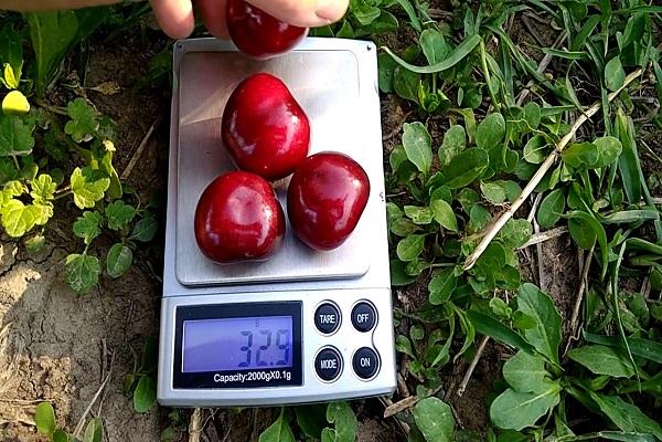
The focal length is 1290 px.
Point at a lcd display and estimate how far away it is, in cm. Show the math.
Position in the image: (237, 344)
Edges: (183, 347), (291, 340)
Size in the image = sqrt((291 - 183)^2 + (347 - 340)^2) = 108 px
Actual size: about 3.8 cm
Depth = focal length * actual size / size in the image = 1290 * 3.8 / 108 = 45.4 cm
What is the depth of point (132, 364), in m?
0.476
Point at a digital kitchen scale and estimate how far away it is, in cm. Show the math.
Position in the image: (299, 283)
Edges: (273, 402), (279, 58)
Size in the image = sqrt((279 - 273)^2 + (402 - 58)^2) = 344 px
Actual size: about 12.4 cm
Depth = focal length * actual size / size in the image = 1290 * 12.4 / 344 = 46.5 cm
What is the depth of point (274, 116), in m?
0.458
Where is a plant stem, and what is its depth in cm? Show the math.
Position in the image: (541, 175)
Edges: (463, 267), (638, 69)
Size in the image = sqrt((638 - 463)^2 + (267 - 69)^2) = 264 px
Actual size: about 10.0 cm
Depth = focal length * actual size / size in the image = 1290 * 10.0 / 264 = 48.9 cm
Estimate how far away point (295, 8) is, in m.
0.407
